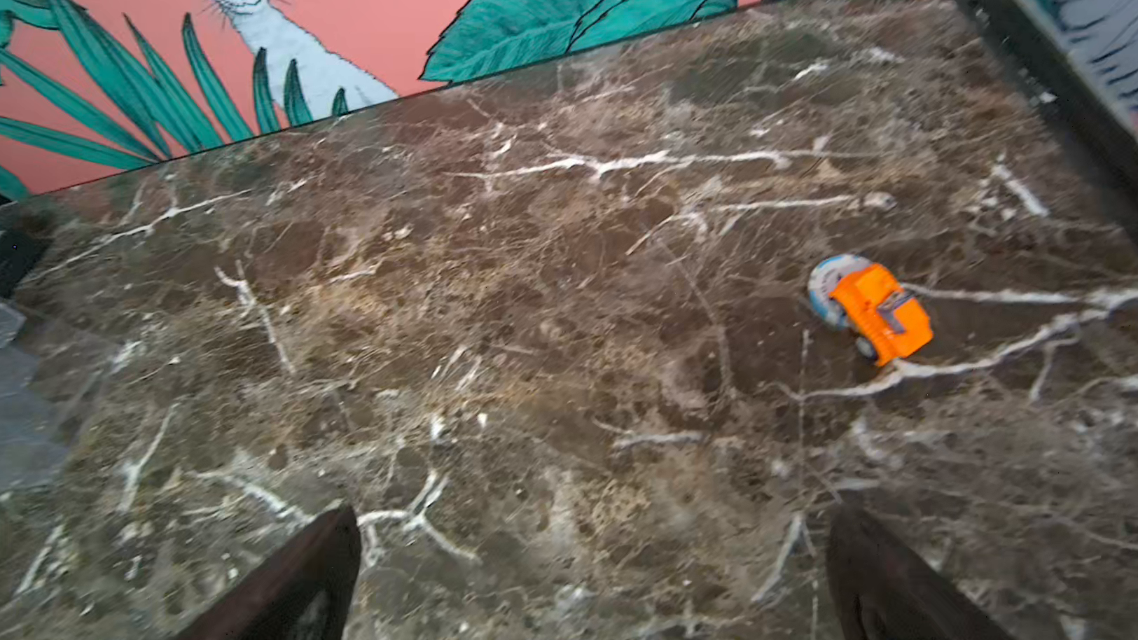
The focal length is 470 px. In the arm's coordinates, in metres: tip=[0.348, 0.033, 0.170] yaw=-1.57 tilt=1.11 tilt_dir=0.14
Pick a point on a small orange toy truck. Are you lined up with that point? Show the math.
Small orange toy truck: pixel (877, 314)
Going straight down, the gripper lands at: (683, 587)
Gap right in the picture ≈ 0.110 m
Gap up in the picture ≈ 0.104 m
Picture right, in the arm's axes = (cos(yaw), sin(yaw)) = (cos(-1.57), sin(-1.57)) = (0.001, -1.000)
Picture up, in the arm's axes = (-sin(yaw), cos(yaw)) = (1.000, 0.001)
Move = gap right × picture right + gap up × picture up = 0.110 × (0.001, -1.000) + 0.104 × (1.000, 0.001) = (0.104, -0.110) m
New position = tip + move = (0.348, 0.033) + (0.104, -0.110) = (0.452, -0.077) m
Distance to move = √(0.104² + (-0.110)²) = 0.151 m
Lined up (within 0.02 m)? 0.151 ≥ 0.02, so no
